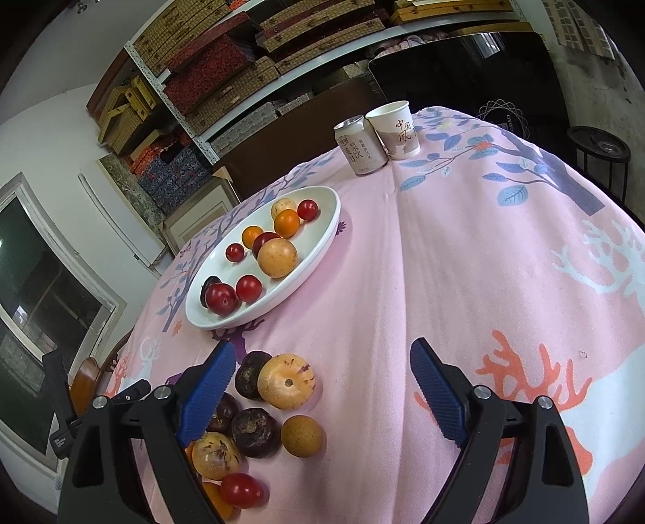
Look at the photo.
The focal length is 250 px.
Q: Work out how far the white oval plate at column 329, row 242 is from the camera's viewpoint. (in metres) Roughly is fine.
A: The camera is 0.25 m from the white oval plate at column 329, row 242.
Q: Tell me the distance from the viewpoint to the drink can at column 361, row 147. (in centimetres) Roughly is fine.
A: That's 34 cm.
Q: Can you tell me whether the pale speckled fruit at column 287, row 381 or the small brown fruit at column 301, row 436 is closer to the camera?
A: The small brown fruit is closer.
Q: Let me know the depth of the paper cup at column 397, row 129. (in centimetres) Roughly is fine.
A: Somewhere near 31 cm.
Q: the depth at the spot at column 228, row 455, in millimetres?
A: The spot at column 228, row 455 sits about 135 mm away.
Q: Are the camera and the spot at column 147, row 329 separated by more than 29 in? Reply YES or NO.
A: NO
